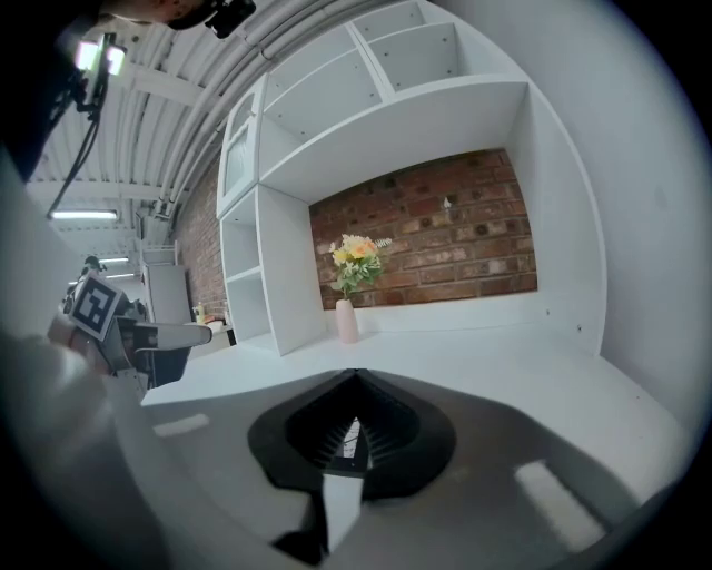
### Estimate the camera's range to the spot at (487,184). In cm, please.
40.4

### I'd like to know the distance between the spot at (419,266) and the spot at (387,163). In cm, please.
33.4

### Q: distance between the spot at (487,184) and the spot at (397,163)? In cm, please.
29.9

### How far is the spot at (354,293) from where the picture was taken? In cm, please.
64.6

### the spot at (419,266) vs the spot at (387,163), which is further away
spot at (419,266)

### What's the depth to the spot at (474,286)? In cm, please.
46.3

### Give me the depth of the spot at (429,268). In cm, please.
51.9

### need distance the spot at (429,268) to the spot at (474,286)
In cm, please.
15.4

